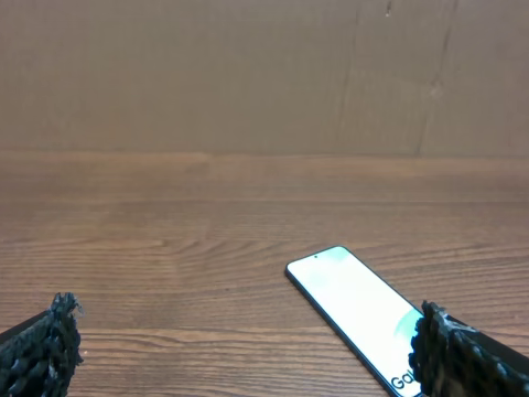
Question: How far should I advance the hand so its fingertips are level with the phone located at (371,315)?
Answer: 0.159 meters

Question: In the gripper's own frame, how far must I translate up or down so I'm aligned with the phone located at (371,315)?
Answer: 0.151 meters down

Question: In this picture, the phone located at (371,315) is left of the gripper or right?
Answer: Right

